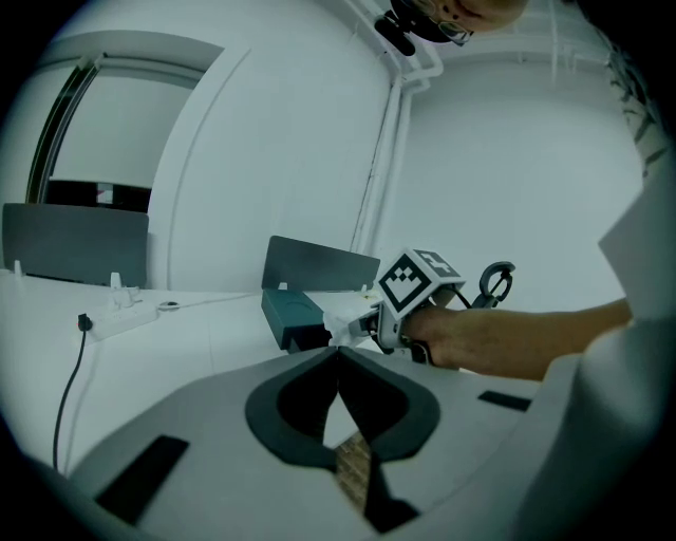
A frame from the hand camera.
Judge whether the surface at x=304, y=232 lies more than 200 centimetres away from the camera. no
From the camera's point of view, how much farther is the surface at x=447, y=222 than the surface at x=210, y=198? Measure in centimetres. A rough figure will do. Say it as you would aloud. forty-six centimetres
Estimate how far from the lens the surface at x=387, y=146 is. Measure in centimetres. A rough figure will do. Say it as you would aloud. one hundred centimetres
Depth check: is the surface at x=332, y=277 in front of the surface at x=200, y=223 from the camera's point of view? no
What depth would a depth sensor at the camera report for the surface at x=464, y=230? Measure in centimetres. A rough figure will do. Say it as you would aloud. eighty-eight centimetres
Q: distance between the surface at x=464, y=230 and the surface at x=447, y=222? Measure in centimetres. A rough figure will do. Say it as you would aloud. thirteen centimetres
